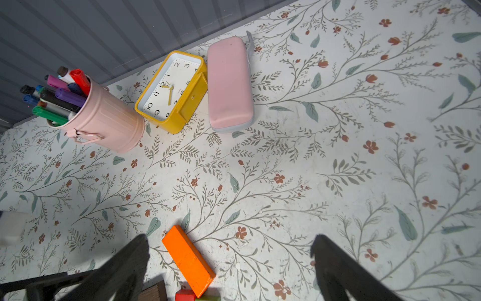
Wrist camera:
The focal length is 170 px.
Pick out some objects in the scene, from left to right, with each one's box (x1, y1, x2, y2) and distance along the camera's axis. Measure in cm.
marker pen: [32, 106, 68, 125], 22.9 cm
marker pen: [37, 101, 72, 117], 24.2 cm
marker pen: [40, 89, 81, 113], 23.0 cm
marker pen: [44, 74, 70, 91], 25.4 cm
pink metal bucket: [48, 81, 145, 153], 28.4 cm
marker pen: [55, 89, 86, 107], 23.3 cm
marker pen: [57, 66, 75, 84], 24.9 cm
marker pen: [67, 83, 86, 97], 25.1 cm
marker pen: [70, 69, 90, 96], 24.8 cm
yellow alarm clock: [135, 51, 208, 134], 32.3 cm
orange rectangular block: [162, 225, 216, 297], 22.6 cm
pink pencil case: [207, 37, 254, 133], 26.6 cm

